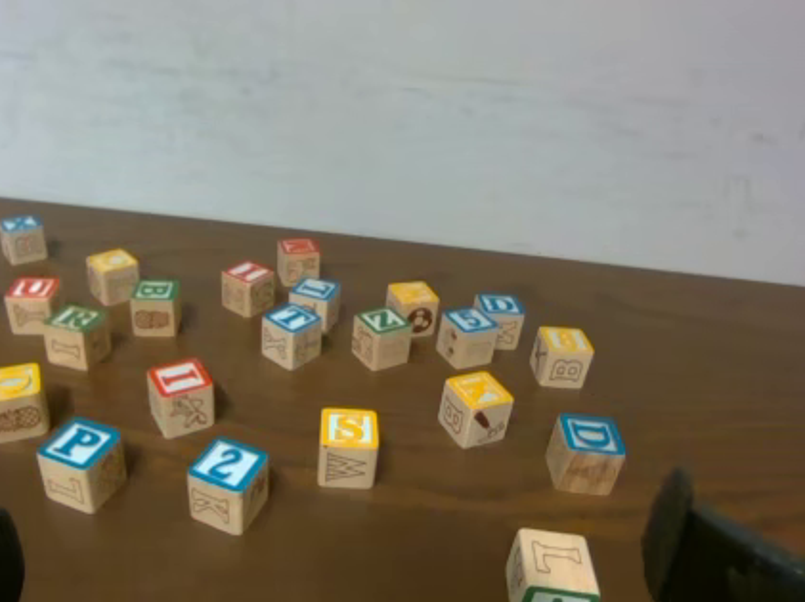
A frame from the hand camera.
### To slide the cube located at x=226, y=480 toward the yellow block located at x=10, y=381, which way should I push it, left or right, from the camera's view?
left

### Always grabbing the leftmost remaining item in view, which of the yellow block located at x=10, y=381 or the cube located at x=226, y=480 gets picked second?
the cube

